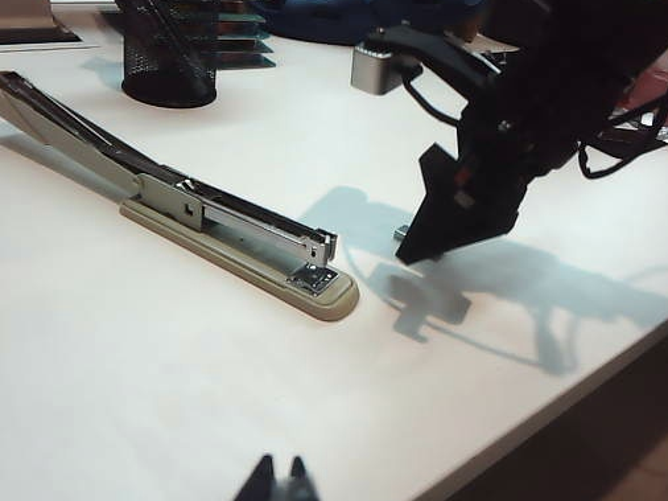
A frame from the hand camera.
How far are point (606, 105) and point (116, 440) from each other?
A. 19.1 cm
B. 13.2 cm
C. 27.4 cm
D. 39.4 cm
C
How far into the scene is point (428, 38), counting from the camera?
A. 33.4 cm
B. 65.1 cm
A
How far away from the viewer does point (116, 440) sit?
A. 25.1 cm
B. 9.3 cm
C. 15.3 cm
A
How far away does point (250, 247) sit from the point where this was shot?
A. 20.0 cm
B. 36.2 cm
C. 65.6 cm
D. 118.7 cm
B
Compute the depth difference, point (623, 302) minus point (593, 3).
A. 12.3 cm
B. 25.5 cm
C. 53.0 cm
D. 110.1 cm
A
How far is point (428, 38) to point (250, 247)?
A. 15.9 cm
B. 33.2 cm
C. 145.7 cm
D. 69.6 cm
A
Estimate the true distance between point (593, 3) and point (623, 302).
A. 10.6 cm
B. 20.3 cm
B
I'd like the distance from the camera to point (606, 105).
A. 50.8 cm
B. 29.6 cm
B
